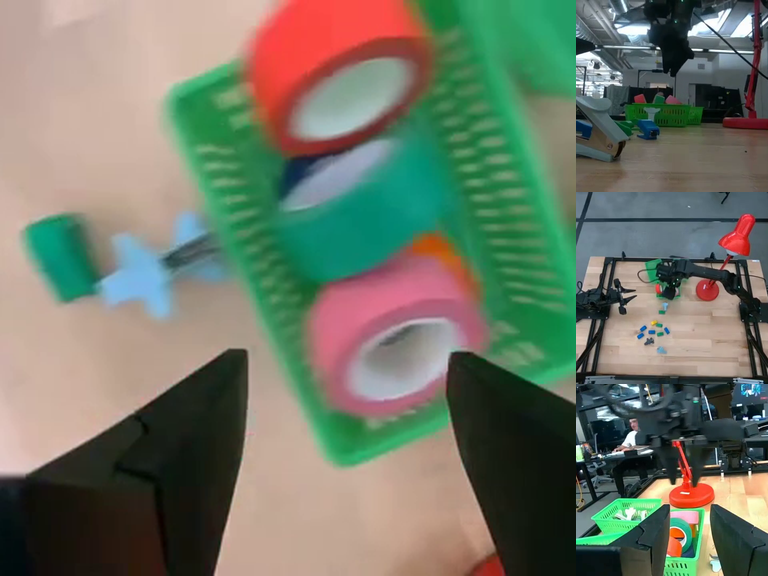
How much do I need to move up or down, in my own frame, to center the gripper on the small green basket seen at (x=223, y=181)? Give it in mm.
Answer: Up 26 mm.
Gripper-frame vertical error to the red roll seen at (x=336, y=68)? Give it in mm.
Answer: Up 63 mm.
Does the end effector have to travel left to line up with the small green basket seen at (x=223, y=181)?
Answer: Yes.
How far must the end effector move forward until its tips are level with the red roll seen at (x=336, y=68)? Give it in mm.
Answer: 72 mm.
